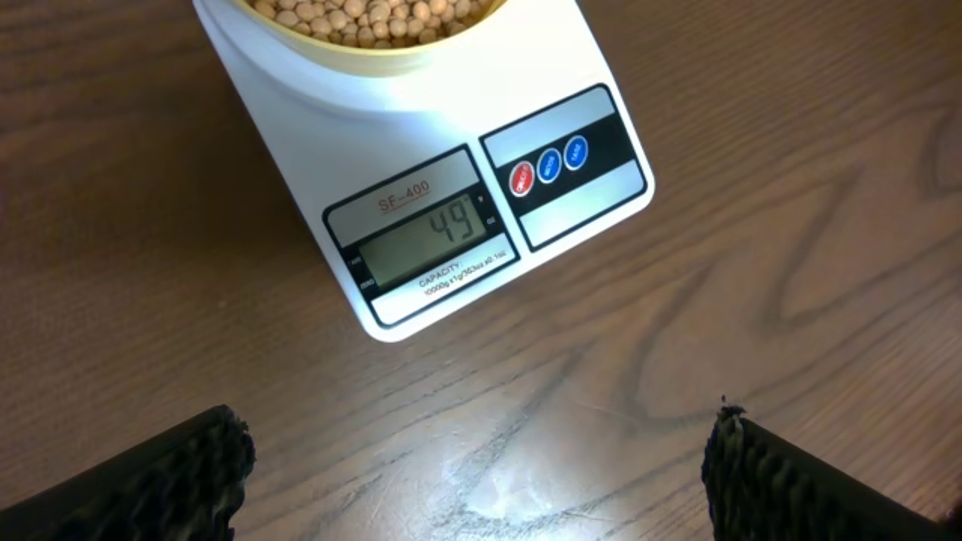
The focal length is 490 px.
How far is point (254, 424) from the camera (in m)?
0.20
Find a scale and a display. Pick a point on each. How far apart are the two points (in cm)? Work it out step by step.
Scale: at (462, 164), depth: about 20.7 cm
Display: at (418, 242), depth: about 20.4 cm
Difference in the image plane: about 3.8 cm
Depth difference = 20.7 - 20.4 = 0.3 cm
Distance = sqrt(difference in the image plane^2 + depth difference^2) = sqrt(3.8^2 + 0.3^2) = 3.8 cm
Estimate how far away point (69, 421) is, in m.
0.19
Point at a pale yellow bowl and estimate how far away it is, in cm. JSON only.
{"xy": [369, 62], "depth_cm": 16.4}
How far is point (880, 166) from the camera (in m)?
0.28
